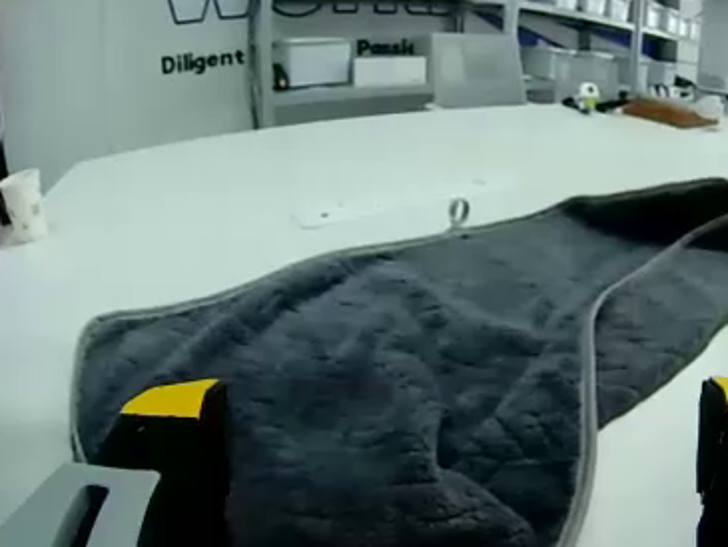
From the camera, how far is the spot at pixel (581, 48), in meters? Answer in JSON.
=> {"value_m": 3.170}
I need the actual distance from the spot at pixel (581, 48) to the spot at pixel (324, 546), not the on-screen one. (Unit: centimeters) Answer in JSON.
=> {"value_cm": 424.6}
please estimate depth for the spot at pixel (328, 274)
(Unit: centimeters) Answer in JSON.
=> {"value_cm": 35.2}
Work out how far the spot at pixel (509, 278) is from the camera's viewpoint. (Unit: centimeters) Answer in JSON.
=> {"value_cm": 33.7}
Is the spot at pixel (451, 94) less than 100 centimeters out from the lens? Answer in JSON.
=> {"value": false}
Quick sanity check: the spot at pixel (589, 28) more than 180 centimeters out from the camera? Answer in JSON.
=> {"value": true}
